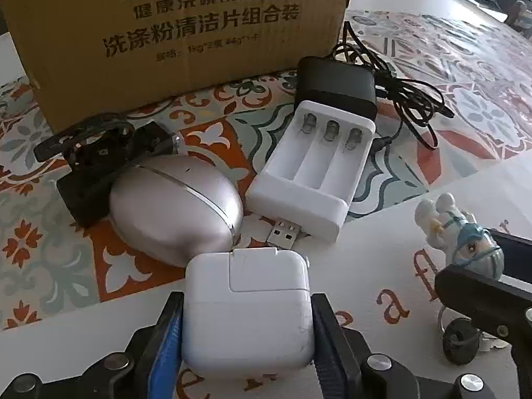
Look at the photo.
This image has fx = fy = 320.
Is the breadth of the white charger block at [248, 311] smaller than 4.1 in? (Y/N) Y.
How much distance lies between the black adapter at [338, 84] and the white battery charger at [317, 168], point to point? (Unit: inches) Around 2.5 in.
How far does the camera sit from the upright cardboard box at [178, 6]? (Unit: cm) 15.5 cm from the camera.
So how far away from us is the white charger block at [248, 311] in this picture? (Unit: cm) Approximately 10.2 cm.
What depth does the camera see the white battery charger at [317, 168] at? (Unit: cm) The camera is 16.0 cm from the white battery charger at [317, 168].
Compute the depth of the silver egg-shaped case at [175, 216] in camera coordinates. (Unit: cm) Looks like 12.6 cm.
